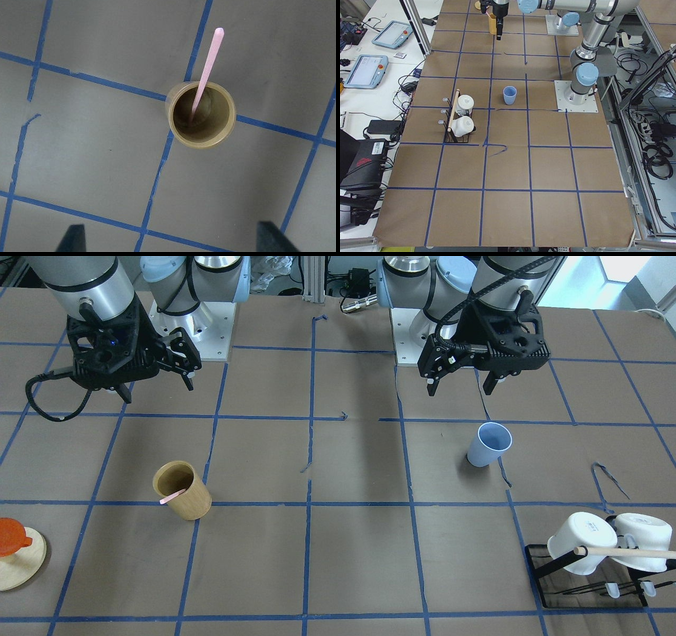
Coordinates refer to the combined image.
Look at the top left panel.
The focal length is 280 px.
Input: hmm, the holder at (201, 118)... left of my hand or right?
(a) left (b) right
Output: b
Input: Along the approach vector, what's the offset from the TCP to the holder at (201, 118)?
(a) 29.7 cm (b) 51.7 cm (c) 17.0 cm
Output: a
